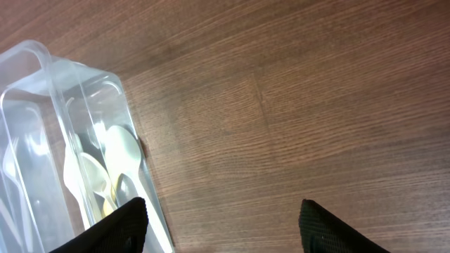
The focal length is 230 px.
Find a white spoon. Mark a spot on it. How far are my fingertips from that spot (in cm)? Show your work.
Where the fingertips would meet: at (222, 209), depth ≈ 9.5 cm
White spoon: at (97, 174), depth ≈ 28.5 cm
Ahead = object depth - fingertip depth = 28.5 - 9.5 = 19.0 cm
Right of the fingertips ≈ -15.8 cm
Down from the fingertips ≈ 2.7 cm
Straight-line distance = √(ahead² + right² + down²) = √(19.0² + (-15.8)² + 2.7²) = 24.9 cm
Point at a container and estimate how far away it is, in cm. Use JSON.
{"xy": [63, 99], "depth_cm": 30.8}
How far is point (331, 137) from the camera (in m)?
0.216
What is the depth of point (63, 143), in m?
0.319
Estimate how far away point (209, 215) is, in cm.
26.1
